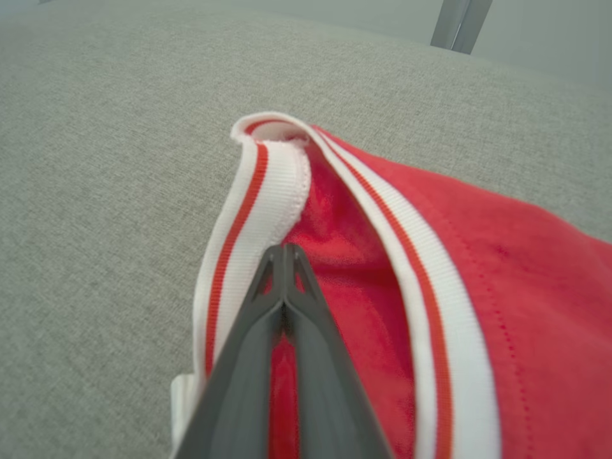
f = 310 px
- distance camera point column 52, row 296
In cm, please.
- 13.0 cm from the camera.
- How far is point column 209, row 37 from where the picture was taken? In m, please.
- It's about 0.298 m away.
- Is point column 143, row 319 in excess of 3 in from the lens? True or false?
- true
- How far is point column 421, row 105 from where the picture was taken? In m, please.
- Around 0.226 m.
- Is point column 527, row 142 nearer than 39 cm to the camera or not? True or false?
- true
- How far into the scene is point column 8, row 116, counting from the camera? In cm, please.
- I'd say 20.5 cm.
